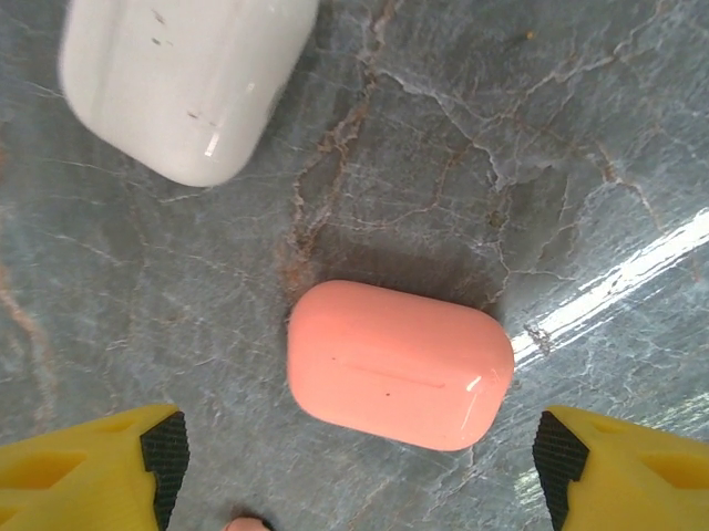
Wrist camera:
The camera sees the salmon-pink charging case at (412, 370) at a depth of 10.6 centimeters.
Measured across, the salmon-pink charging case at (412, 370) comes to 5.8 centimeters.
